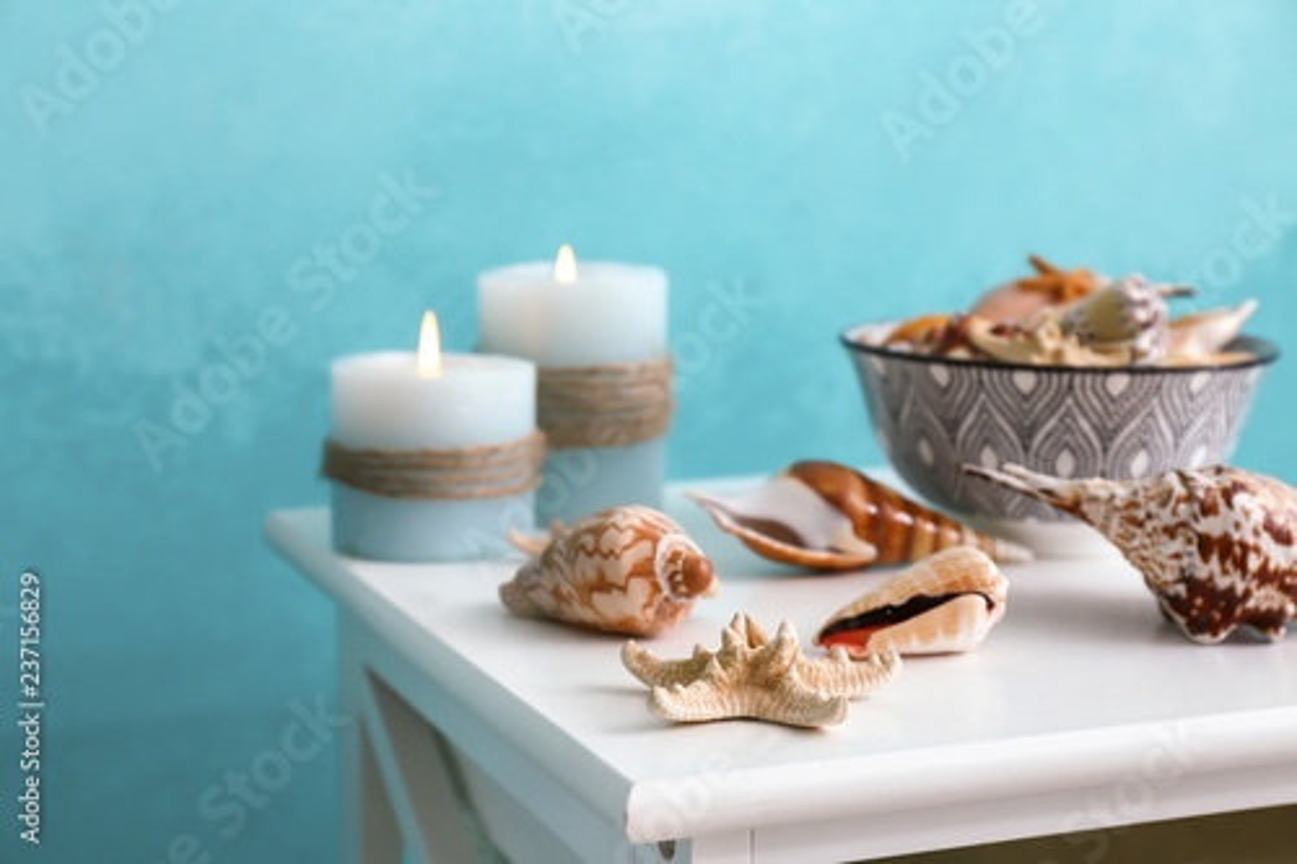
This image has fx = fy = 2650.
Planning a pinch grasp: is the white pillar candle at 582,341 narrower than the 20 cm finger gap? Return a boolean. True
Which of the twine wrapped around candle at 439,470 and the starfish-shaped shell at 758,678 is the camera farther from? It would be the twine wrapped around candle.
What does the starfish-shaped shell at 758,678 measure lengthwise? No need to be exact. I'd put the starfish-shaped shell at 758,678 at 8 cm.
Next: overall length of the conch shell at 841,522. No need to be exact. Estimated 12 cm.
